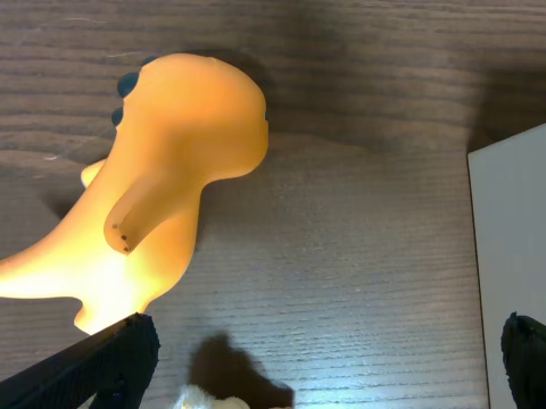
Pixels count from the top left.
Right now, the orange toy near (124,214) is 0.089 m from the gripper tips.
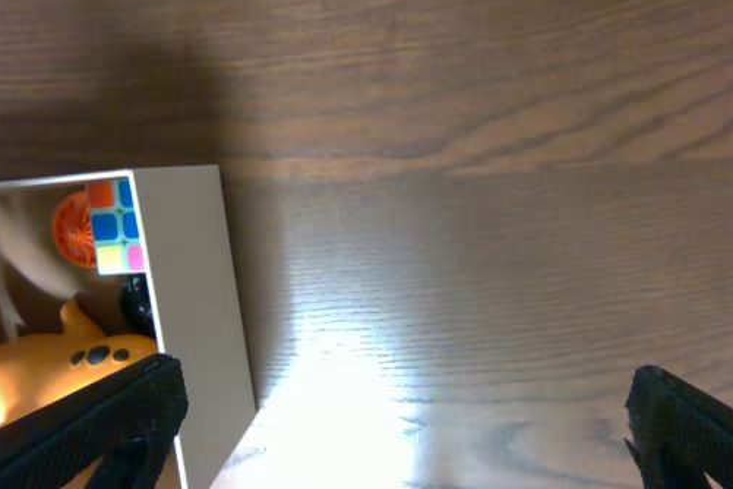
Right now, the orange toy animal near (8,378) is 0.318 m from the gripper tips.
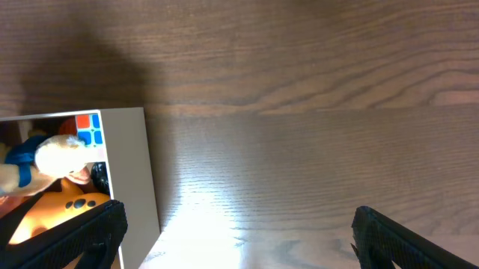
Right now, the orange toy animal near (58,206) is 0.298 m from the gripper tips.
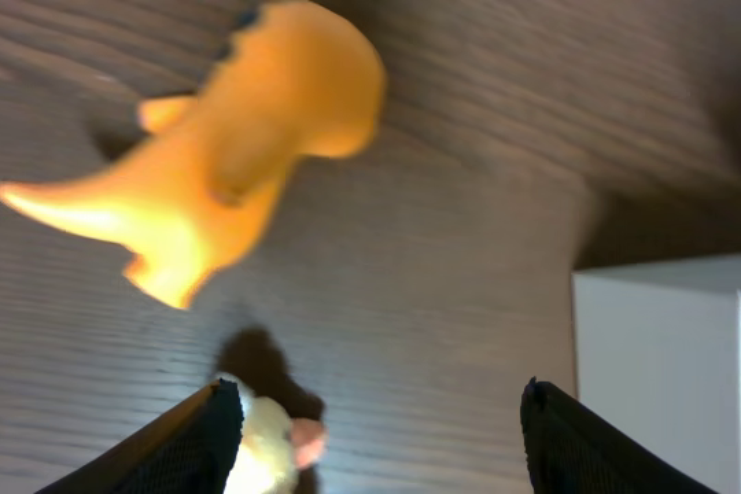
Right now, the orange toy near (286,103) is 0.119 m from the gripper tips.
